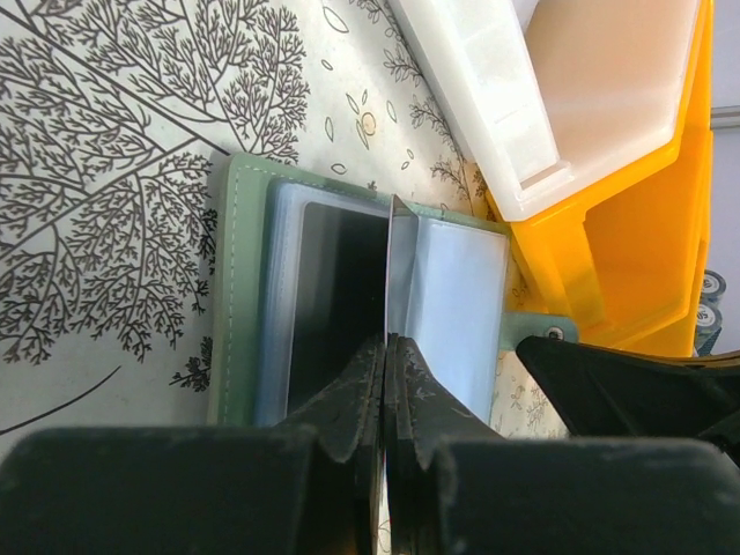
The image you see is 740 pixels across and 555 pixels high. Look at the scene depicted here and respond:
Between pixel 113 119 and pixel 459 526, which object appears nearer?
pixel 459 526

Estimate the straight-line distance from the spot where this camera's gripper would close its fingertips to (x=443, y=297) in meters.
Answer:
0.052

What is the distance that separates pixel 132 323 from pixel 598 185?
168mm

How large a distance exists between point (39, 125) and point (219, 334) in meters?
0.057

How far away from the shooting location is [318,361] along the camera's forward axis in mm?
146

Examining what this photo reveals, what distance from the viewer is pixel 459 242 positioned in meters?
0.197

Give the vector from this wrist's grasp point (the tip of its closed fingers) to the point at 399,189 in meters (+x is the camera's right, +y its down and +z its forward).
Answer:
(0.006, -0.053, 0.033)

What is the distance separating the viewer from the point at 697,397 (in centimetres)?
19.9

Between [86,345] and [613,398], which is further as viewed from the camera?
[613,398]

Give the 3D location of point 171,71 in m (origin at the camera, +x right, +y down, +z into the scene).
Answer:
(-0.044, -0.046, 0.112)

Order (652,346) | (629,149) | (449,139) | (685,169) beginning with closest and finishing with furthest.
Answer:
1. (629,149)
2. (449,139)
3. (685,169)
4. (652,346)

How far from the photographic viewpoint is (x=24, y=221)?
0.093 meters

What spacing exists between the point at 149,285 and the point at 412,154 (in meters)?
0.110

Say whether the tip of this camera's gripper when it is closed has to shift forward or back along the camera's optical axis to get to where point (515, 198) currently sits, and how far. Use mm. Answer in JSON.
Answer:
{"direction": "forward", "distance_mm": 36}

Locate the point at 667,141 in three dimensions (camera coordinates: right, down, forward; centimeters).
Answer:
(11.2, -5.1, 18.0)

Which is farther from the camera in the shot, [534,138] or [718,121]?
[718,121]

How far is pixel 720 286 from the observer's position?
52.6 centimetres

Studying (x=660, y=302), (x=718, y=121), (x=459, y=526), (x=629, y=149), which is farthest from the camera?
(x=718, y=121)

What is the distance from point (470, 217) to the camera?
207mm

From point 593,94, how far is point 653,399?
0.132m

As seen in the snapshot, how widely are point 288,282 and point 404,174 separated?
0.237 ft

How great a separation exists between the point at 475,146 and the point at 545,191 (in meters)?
0.036

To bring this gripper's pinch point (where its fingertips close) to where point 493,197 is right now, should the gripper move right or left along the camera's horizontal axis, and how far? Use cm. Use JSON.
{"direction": "right", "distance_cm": 4.6}

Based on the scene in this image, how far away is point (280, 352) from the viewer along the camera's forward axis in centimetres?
13.4

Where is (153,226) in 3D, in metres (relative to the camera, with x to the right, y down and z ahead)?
(-0.047, -0.011, 0.111)

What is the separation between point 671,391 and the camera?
204 millimetres

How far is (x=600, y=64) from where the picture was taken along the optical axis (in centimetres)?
20.9
